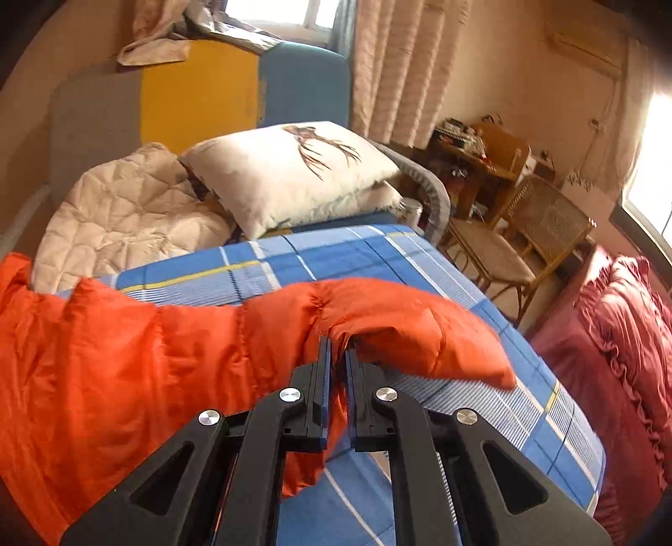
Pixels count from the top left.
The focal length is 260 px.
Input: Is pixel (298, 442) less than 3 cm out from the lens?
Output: no
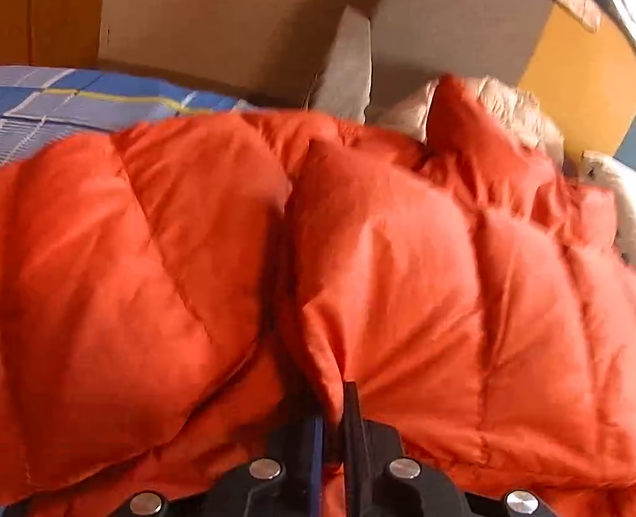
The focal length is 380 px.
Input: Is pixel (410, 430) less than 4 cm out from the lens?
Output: no
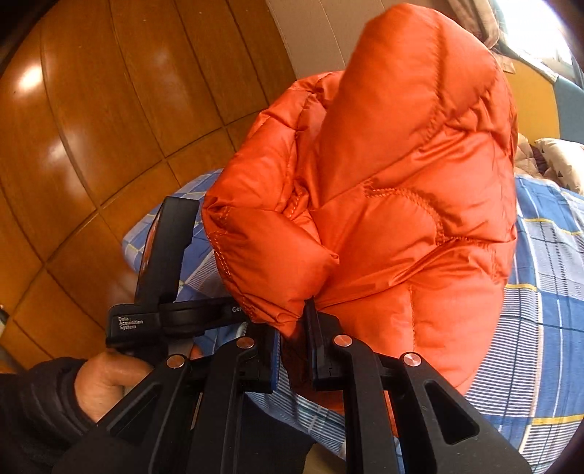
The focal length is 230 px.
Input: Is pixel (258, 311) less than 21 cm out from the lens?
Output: yes
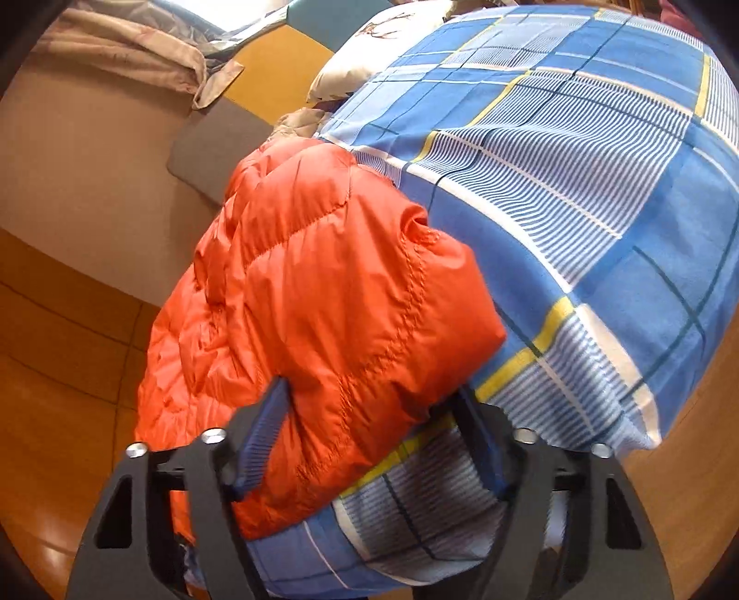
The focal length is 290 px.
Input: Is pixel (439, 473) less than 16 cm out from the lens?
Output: yes
